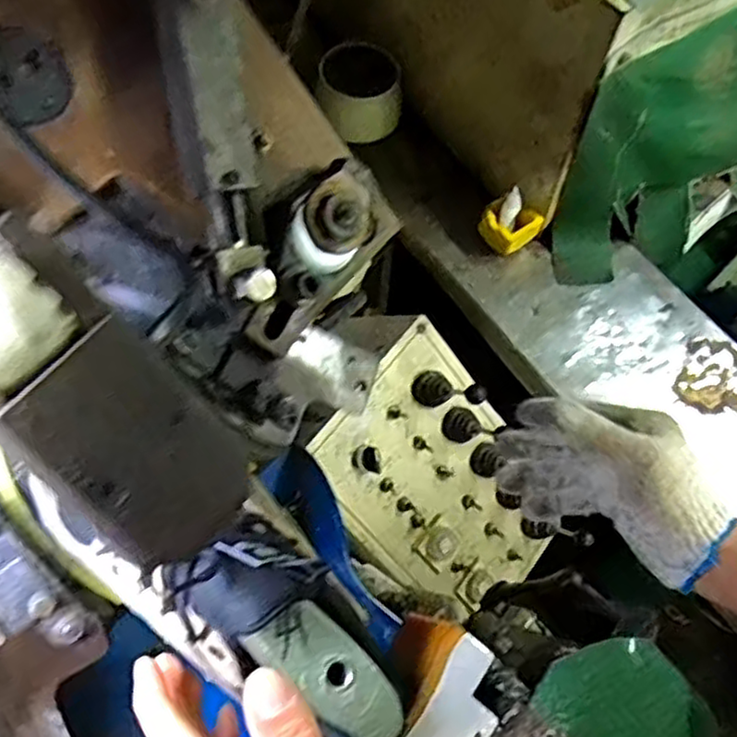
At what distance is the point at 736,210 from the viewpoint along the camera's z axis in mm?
958

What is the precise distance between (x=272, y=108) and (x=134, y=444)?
0.272m

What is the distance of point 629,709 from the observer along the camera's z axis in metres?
0.402

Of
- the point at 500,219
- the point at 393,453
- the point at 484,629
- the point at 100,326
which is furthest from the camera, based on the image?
the point at 500,219

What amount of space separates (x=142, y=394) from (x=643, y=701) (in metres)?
0.354

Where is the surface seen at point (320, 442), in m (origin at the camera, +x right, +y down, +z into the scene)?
(-0.049, 0.076, 0.718)

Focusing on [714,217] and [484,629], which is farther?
[714,217]

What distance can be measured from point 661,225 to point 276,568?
2.588ft

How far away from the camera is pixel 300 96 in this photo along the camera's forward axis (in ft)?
1.362

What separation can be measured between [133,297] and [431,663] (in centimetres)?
27.2

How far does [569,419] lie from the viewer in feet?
1.491

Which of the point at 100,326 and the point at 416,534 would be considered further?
the point at 416,534

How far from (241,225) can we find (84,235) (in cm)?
9.9

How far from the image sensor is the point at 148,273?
1.386ft

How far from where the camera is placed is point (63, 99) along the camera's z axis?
0.351 metres

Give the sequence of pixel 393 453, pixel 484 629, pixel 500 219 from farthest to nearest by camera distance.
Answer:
1. pixel 500 219
2. pixel 393 453
3. pixel 484 629

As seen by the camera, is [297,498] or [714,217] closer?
[297,498]

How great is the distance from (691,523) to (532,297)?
50.9 cm

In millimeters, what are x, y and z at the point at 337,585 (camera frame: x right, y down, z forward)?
(-18, 128, 414)

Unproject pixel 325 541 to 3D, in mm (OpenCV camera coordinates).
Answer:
(-36, 146, 597)

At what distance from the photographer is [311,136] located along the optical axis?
41.9cm

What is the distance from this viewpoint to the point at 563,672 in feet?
1.302

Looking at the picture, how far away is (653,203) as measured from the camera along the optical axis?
0.906 metres
